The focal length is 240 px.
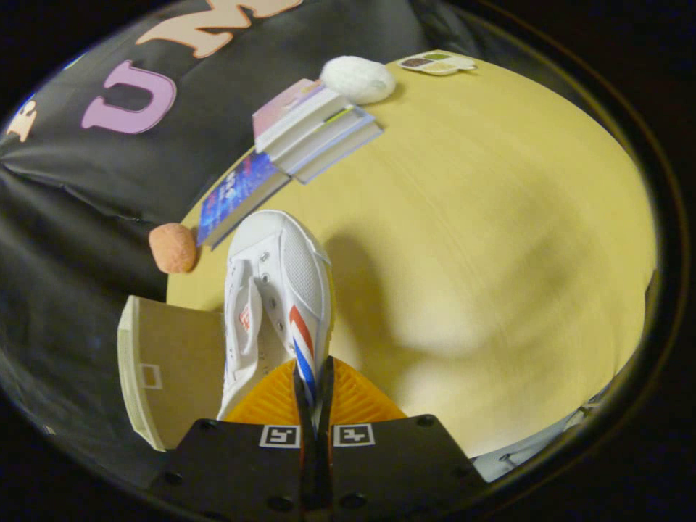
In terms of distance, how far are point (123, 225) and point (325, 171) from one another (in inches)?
32.46

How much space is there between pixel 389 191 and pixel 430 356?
220mm

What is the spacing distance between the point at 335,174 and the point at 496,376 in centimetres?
36.0

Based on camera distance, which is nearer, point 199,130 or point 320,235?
point 320,235

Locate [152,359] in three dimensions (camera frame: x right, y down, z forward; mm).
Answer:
(-244, 145, 201)

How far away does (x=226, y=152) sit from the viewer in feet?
2.04

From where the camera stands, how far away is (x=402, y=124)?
0.30 meters

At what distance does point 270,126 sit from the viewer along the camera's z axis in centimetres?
33.1

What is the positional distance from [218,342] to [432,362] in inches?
12.33

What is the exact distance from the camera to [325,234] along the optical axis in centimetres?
31.3

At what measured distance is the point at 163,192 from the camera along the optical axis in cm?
62.4

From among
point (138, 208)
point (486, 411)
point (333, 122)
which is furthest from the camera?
point (138, 208)

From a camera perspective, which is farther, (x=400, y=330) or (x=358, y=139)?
(x=358, y=139)

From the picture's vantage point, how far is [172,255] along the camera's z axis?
1.460ft

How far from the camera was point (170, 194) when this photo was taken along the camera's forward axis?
2.123 ft

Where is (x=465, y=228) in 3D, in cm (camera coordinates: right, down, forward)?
(12.3, -3.9, 22.4)

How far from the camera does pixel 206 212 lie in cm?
47.8

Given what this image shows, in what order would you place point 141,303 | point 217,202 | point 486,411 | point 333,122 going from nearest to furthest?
point 486,411
point 141,303
point 333,122
point 217,202

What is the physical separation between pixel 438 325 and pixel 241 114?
2.436 feet

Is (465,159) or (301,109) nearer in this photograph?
(465,159)

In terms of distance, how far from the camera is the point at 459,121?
0.834 feet

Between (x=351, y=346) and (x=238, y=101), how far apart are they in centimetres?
72.4

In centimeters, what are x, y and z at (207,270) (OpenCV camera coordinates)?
(-30.3, 2.2, 45.3)
